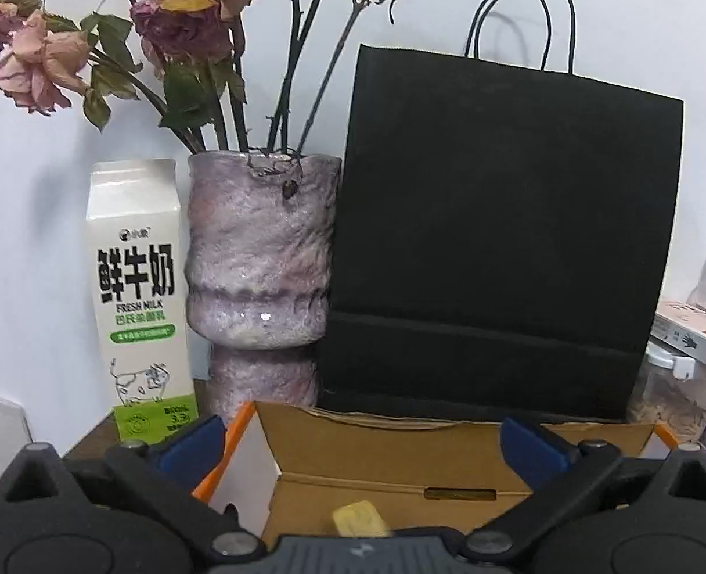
What distance separates the point at (607, 183) from the camera? Tell me briefly.

26 cm.

If I'm looking through this camera, how far away is the point at (572, 21)? Tell me briefly.

Close to 30 cm.

Please report the distance between the lens and the point at (537, 477). Answer in a sentence.

The point at (537, 477) sits about 10 cm away.

what is distance between the point at (546, 10) and the point at (607, 183)
Answer in a sentence.

I'd say 21 cm.

